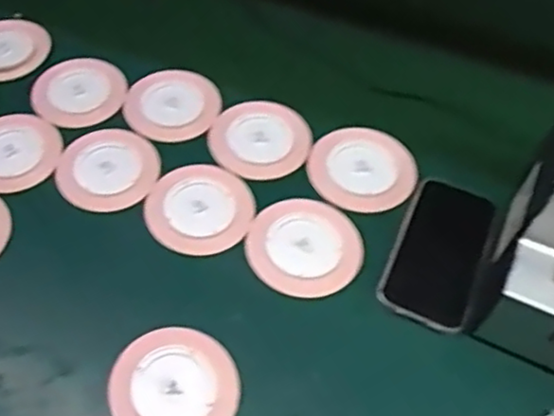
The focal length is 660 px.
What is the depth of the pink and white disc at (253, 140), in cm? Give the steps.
Edge pixels: (207, 138), (312, 138)
True span across the line of sight ≈ 10.9 cm
Span in the image = 312 - 207 = 105 px
Distance = focal length · true span / span in the image = 660 · 10.9 / 105 = 68.5 cm
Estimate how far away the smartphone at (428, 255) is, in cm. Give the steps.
Edge pixels: (463, 190), (415, 320)
True span across the line of sight ≈ 12.3 cm
Span in the image = √((463 - 415)² + (320 - 190)²) = 139 px
Distance = focal length · true span / span in the image = 660 · 12.3 / 139 = 58.4 cm
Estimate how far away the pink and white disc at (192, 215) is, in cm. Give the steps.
Edge pixels: (142, 210), (255, 210)
True span across the line of sight ≈ 10.9 cm
Span in the image = 255 - 142 = 113 px
Distance = focal length · true span / span in the image = 660 · 10.9 / 113 = 63.7 cm
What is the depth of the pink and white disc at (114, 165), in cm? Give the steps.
Edge pixels: (55, 172), (160, 172)
True span across the line of sight ≈ 10.7 cm
Span in the image = 160 - 55 = 105 px
Distance = focal length · true span / span in the image = 660 · 10.7 / 105 = 67.3 cm
